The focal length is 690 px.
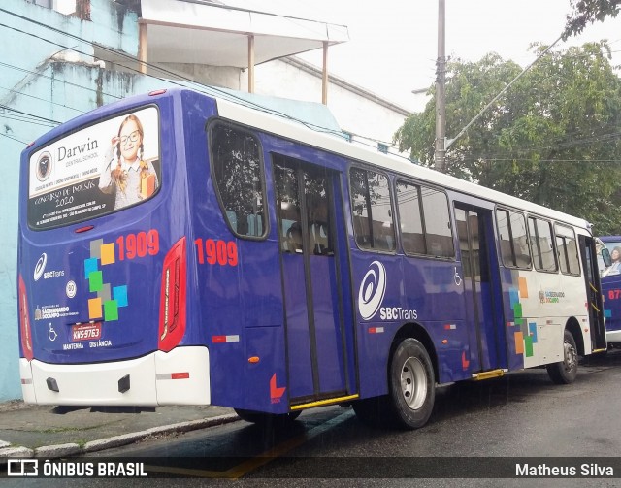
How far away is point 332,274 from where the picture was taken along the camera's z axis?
6.84 metres

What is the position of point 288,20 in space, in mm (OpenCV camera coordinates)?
(-526, -5374, 16625)

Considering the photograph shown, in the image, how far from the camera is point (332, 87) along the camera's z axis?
22.6 metres

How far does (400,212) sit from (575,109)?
12.0 metres

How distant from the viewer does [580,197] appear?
19484 millimetres

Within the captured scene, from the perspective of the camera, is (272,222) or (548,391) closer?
(272,222)

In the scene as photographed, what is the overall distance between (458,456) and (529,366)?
460 centimetres

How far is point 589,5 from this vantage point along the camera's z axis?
8.61 meters

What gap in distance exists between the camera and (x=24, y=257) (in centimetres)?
670

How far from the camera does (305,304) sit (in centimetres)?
636

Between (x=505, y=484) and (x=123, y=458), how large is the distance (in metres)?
3.76

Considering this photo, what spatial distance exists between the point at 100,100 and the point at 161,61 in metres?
5.05

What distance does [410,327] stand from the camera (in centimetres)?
788

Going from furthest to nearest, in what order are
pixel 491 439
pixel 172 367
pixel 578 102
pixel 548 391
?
pixel 578 102
pixel 548 391
pixel 491 439
pixel 172 367

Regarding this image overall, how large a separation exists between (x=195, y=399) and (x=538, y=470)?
9.46ft

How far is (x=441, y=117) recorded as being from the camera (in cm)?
1569

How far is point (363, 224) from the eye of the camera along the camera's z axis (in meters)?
7.27

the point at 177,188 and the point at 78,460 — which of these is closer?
the point at 177,188

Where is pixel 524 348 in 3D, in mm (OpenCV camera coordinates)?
(3189, 1562, 10289)

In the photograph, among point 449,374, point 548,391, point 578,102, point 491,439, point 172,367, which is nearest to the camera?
point 172,367

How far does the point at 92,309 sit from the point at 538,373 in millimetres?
10789

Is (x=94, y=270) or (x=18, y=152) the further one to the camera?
(x=18, y=152)

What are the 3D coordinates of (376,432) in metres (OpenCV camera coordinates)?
(0.74, 2.09, 7.67)
